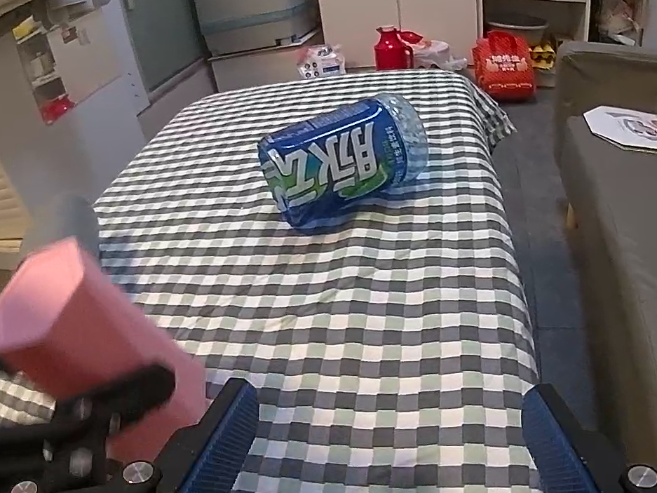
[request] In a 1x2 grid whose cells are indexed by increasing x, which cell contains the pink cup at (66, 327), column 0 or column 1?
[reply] Column 0.
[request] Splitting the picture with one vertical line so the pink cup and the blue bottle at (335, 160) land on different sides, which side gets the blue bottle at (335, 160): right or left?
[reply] Right.
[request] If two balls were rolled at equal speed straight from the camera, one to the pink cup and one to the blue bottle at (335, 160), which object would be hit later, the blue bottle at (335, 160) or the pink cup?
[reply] The blue bottle.
